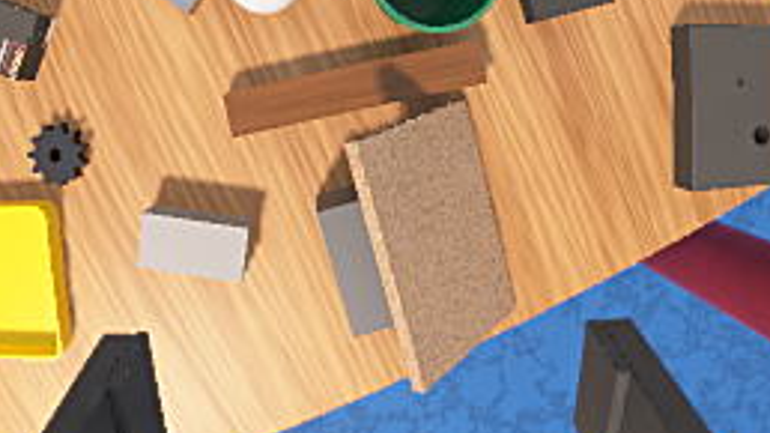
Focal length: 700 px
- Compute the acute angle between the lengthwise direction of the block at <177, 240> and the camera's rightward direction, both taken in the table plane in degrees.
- About 9°
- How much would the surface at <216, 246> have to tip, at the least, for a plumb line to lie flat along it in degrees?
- About 90°
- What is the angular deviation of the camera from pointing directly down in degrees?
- About 12°
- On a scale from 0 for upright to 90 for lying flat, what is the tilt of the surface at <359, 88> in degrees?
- About 90°
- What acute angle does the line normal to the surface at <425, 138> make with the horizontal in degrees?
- About 44°
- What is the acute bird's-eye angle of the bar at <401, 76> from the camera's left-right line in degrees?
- About 12°
